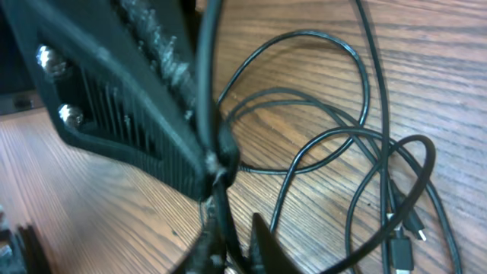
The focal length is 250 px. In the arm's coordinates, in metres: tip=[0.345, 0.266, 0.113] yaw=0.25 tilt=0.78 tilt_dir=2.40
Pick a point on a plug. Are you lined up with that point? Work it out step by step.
Plug: pixel (413, 224)
Where the gripper would land, going straight down: (313, 205)
Offset right in the image ≈ 0.067 m
Offset up in the image ≈ -0.010 m
Image right, in the arm's axes = (cos(yaw), sin(yaw)) = (cos(0.25), sin(0.25)) = (0.969, 0.247)
Image up, in the arm's axes = (-sin(yaw), cos(yaw)) = (-0.247, 0.969)
Move = offset right * image right + offset up * image up = 0.067 * (0.969, 0.247) + (-0.010) * (-0.247, 0.969) = (0.067, 0.007) m
Goal = tip + move = (0.345, 0.266) + (0.067, 0.007) = (0.412, 0.273) m
Distance to move = sqrt(0.067^2 + 0.007^2) = 0.067 m
Lined up (within 0.02 m)? 0.067 >= 0.02, so no
